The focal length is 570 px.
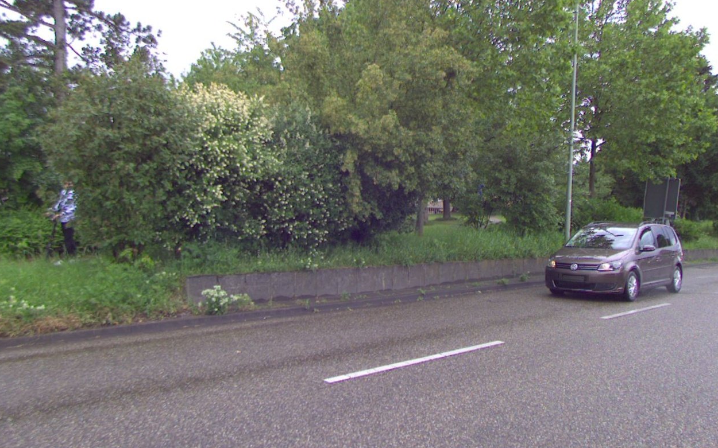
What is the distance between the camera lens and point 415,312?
9560mm

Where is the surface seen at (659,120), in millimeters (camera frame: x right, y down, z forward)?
(11466, -3821, 22026)

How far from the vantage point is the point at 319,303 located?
986 cm

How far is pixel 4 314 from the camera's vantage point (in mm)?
6778

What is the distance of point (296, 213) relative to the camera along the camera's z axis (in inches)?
416

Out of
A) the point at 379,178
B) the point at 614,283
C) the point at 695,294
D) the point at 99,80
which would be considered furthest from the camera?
the point at 695,294

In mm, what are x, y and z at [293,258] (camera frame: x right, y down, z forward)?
(-1189, 606, 10307)

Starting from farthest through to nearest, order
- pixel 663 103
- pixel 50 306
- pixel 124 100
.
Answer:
pixel 663 103 → pixel 124 100 → pixel 50 306

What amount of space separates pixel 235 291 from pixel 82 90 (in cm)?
383

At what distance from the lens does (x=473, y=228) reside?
16038mm

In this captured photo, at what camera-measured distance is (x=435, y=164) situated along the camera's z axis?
11646 millimetres

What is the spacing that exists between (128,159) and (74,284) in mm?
2056

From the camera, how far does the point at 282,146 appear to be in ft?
35.5

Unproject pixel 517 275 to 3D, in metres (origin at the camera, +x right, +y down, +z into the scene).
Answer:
(4.09, 1.29, 14.91)

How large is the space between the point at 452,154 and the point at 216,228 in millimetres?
5409

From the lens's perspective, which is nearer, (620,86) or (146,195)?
(146,195)

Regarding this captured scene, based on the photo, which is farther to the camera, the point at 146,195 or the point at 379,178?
the point at 379,178

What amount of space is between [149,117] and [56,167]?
152 centimetres

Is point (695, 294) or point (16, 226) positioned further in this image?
point (16, 226)

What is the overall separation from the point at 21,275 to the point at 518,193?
1313cm

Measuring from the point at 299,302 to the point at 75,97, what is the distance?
4.67 m

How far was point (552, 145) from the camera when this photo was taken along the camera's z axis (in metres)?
16.5

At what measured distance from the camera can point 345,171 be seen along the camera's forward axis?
1107 cm
